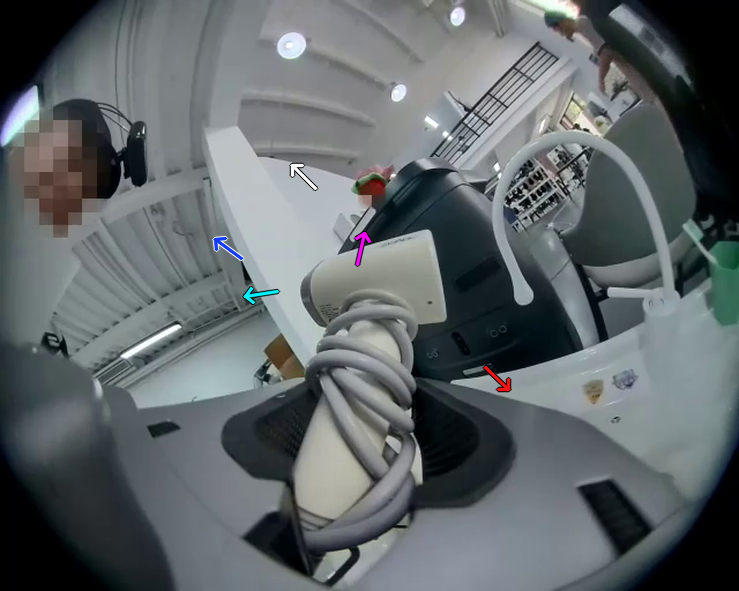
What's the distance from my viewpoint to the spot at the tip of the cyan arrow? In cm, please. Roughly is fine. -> The spot at the tip of the cyan arrow sits about 312 cm away.
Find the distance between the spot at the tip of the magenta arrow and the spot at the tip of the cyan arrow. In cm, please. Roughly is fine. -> About 360 cm.
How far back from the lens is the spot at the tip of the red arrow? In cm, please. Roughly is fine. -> Looks like 27 cm.
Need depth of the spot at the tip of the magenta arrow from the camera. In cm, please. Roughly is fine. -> Somewhere near 51 cm.
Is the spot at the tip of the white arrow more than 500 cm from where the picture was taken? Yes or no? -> No.
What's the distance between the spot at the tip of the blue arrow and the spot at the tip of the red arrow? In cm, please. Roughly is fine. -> ~252 cm
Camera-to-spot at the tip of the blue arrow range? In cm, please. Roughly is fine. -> Somewhere near 156 cm.
